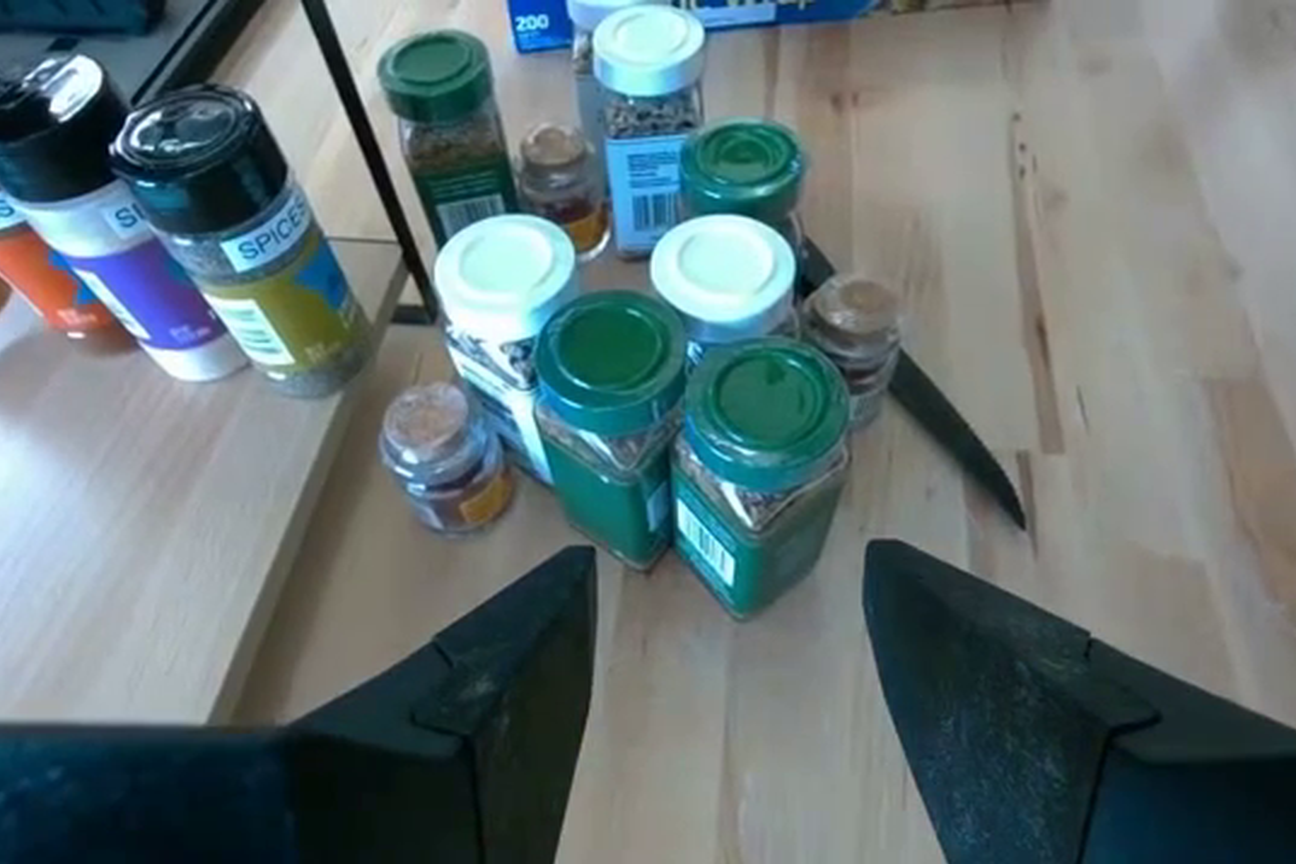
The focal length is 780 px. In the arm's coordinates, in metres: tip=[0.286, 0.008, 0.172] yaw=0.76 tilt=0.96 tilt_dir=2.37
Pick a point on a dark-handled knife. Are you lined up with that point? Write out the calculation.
Dark-handled knife: pixel (913, 387)
Going straight down, the gripper lands at: (715, 807)
Gap right in the picture ≈ 0.092 m
Gap up in the picture ≈ 0.162 m
Picture right, in the arm's axes = (cos(yaw), sin(yaw)) = (cos(0.76), sin(0.76)) = (0.725, 0.689)
Picture up, in the arm's axes = (-sin(yaw), cos(yaw)) = (-0.689, 0.725)
Move = gap right × picture right + gap up × picture up = 0.092 × (0.725, 0.689) + 0.162 × (-0.689, 0.725) = (-0.045, 0.181) m
Target = tip + move = (0.286, 0.008) + (-0.045, 0.181) = (0.241, 0.189) m
Distance to move = √((-0.045)² + 0.181²) = 0.187 m
Lined up (within 0.02 m)? 0.187 ≥ 0.02, so no
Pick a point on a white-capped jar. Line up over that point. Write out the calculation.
White-capped jar: pixel (725, 261)
Going straight down, the gripper lands at: (715, 807)
Gap right in the picture ≈ 0.009 m
Gap up in the picture ≈ 0.135 m
Picture right, in the arm's axes = (cos(yaw), sin(yaw)) = (cos(0.76), sin(0.76)) = (0.725, 0.689)
Picture up, in the arm's axes = (-sin(yaw), cos(yaw)) = (-0.689, 0.725)
Move = gap right × picture right + gap up × picture up = 0.009 × (0.725, 0.689) + 0.135 × (-0.689, 0.725) = (-0.086, 0.104) m
Target = tip + move = (0.286, 0.008) + (-0.086, 0.104) = (0.200, 0.112) m
Distance to move = √((-0.086)² + 0.104²) = 0.135 m
Lined up before the move (within 0.02 m)? 0.135 ≥ 0.02, so no
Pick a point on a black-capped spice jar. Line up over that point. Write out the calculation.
Black-capped spice jar: pixel (199, 160)
Going straight down, the gripper lands at: (715, 807)
Gap right in the picture ≈ -0.142 m
Gap up in the picture ≈ 0.147 m
Picture right, in the arm's axes = (cos(yaw), sin(yaw)) = (cos(0.76), sin(0.76)) = (0.725, 0.689)
Picture up, in the arm's axes = (-sin(yaw), cos(yaw)) = (-0.689, 0.725)
Move = gap right × picture right + gap up × picture up = -0.142 × (0.725, 0.689) + 0.147 × (-0.689, 0.725) = (-0.204, 0.009) m
Target = tip + move = (0.286, 0.008) + (-0.204, 0.009) = (0.082, 0.017) m
Distance to move = √((-0.204)² + 0.009²) = 0.204 m
Lined up before the move (within 0.02 m)? 0.204 ≥ 0.02, so no
